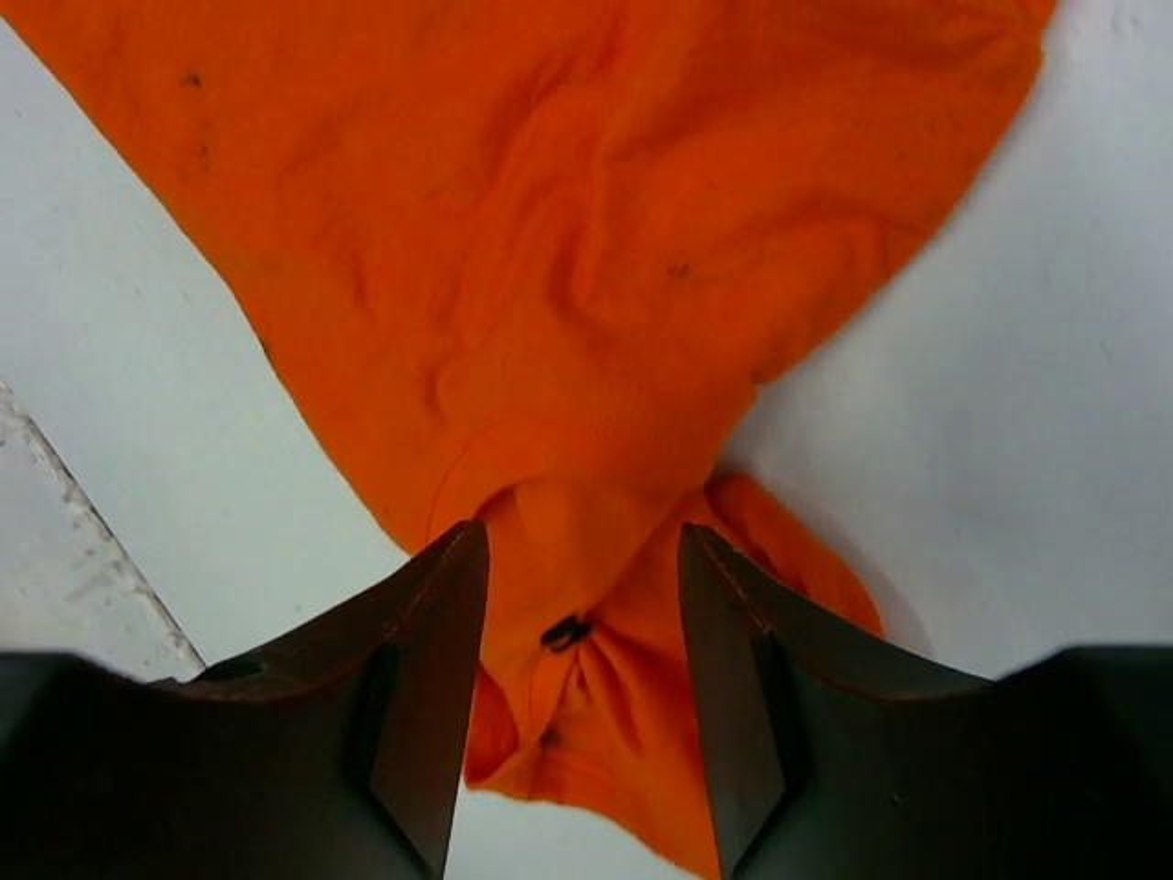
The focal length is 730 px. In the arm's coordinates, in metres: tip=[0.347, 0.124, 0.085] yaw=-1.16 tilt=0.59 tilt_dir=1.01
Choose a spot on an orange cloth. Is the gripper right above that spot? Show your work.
Orange cloth: at (523, 237)
Going straight down, the gripper lands at: (639, 461)
Offset right in the image ≈ -0.037 m
Offset up in the image ≈ 0.052 m
Image right, in the arm's axes = (cos(yaw), sin(yaw)) = (cos(-1.16), sin(-1.16)) = (0.399, -0.917)
Image up, in the arm's axes = (-sin(yaw), cos(yaw)) = (0.917, 0.399)
Move = offset right · image right + offset up · image up = -0.037 · (0.399, -0.917) + 0.052 · (0.917, 0.399) = (0.033, 0.055) m
Goal = tip + move = (0.347, 0.124) + (0.033, 0.055) = (0.380, 0.179) m
Length of the move = √(0.033² + 0.055²) = 0.064 m
Lined up (within 0.02 m)? 0.064 ≥ 0.02, so no
